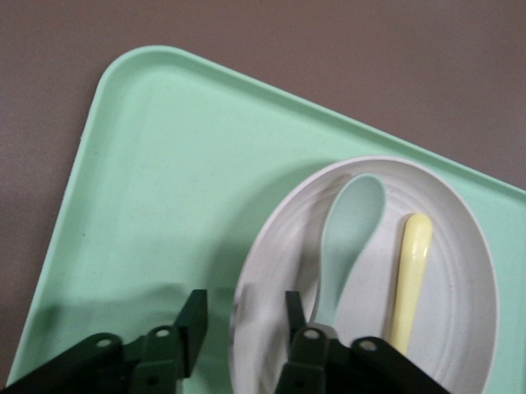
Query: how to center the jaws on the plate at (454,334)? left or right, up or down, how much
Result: Right 14.1 cm / down 3.6 cm
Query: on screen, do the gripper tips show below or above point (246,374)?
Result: Above
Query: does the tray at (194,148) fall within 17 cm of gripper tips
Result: Yes
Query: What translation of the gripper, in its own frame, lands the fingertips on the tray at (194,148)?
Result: Left 2.9 cm / up 9.0 cm / forward 1.9 cm
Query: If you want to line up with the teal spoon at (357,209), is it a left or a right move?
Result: Right
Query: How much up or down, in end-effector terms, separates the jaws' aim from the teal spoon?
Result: Up 5.5 cm
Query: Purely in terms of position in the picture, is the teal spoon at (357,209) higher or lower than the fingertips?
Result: Higher
